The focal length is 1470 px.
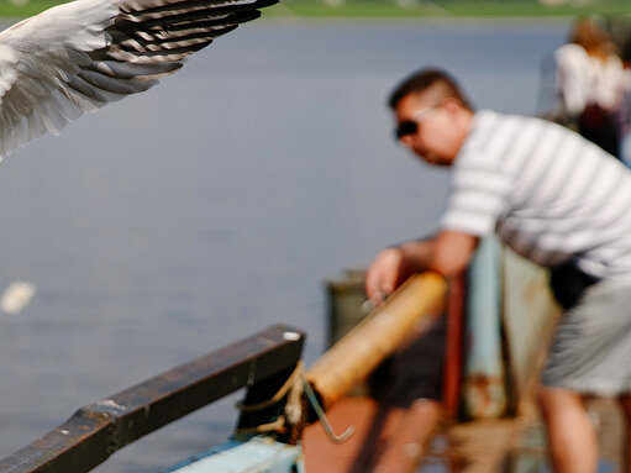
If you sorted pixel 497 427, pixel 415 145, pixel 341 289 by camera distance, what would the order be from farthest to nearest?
pixel 341 289 → pixel 497 427 → pixel 415 145

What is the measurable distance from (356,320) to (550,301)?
1479 mm

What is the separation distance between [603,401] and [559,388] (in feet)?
10.1

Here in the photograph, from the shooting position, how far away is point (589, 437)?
541cm

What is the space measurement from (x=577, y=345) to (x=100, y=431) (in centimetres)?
284

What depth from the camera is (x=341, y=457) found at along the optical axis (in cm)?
730

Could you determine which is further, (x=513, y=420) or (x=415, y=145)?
(x=513, y=420)

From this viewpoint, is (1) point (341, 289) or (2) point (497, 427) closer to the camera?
(2) point (497, 427)

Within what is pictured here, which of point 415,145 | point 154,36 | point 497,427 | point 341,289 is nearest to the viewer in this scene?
point 154,36

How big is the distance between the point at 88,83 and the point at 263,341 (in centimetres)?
80

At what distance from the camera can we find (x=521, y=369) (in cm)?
815

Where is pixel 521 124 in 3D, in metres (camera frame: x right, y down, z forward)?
(0.68, -0.37, 4.98)

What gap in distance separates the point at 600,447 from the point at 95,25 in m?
4.65

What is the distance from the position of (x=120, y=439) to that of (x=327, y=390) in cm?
139

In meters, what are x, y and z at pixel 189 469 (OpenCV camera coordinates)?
(-0.26, 0.49, 3.07)

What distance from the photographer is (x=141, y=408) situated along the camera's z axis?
2.82 meters

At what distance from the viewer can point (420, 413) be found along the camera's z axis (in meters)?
7.72

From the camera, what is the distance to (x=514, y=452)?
7.26m

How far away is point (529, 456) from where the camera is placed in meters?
7.18

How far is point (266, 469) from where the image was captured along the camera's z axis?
3.29 metres

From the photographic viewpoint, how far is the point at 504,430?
7619 mm

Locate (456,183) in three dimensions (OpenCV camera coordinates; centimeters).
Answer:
(46, -17, 488)

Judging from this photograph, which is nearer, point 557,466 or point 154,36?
point 154,36
